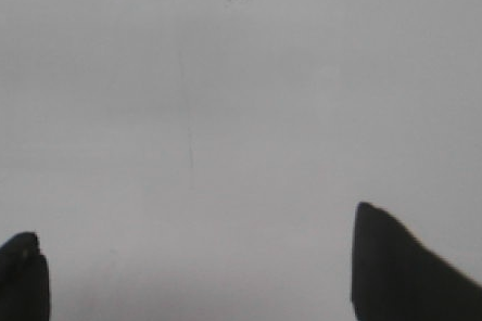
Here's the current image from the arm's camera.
**Question:** Does the end effector have to travel left to line up with the whiteboard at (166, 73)?
**Answer:** Yes

**Question:** How far ahead of the fingertips, along the approach axis, is the whiteboard?
**Answer:** Something like 191 mm.

